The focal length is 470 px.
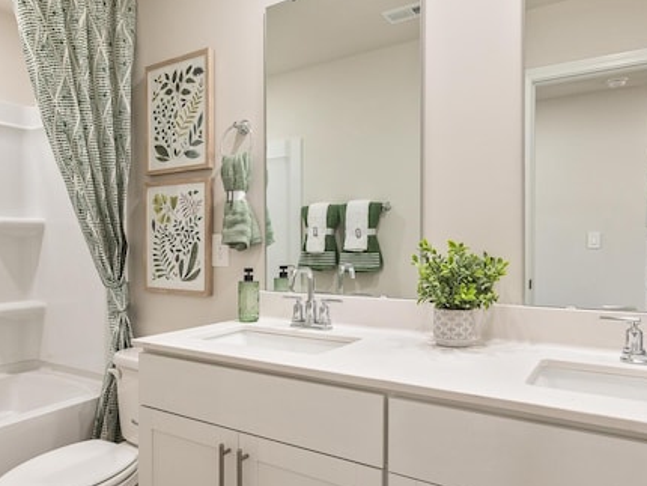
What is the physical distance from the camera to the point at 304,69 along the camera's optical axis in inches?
69.1

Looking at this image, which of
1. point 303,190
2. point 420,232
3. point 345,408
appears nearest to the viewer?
point 345,408

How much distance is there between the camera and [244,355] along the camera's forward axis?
3.91 ft

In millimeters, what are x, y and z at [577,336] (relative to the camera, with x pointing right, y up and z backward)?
(687, -253, -1227)

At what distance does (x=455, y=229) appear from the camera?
4.73ft

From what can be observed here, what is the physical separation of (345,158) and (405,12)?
0.51 meters

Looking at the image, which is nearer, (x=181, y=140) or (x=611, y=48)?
(x=611, y=48)

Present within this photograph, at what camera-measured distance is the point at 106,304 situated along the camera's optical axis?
240 cm

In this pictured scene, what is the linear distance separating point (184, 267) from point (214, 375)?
0.92 m

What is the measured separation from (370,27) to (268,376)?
1.19m

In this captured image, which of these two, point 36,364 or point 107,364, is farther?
point 36,364

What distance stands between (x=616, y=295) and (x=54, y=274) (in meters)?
2.74

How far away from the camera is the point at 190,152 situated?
206 centimetres

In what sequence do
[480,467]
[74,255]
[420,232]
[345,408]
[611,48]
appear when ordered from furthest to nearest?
[74,255] > [420,232] > [611,48] > [345,408] > [480,467]

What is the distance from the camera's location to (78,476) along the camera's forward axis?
1.68 metres

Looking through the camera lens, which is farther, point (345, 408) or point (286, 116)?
point (286, 116)

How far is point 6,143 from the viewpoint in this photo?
2.77 metres

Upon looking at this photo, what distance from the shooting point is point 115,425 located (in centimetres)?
212

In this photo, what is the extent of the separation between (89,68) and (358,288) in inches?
59.3

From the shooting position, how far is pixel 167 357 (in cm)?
136

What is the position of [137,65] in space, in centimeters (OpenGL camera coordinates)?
(-87, 84, -232)

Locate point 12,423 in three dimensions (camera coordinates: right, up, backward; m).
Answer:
(-1.27, -0.74, -2.01)

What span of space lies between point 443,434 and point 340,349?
0.40 m
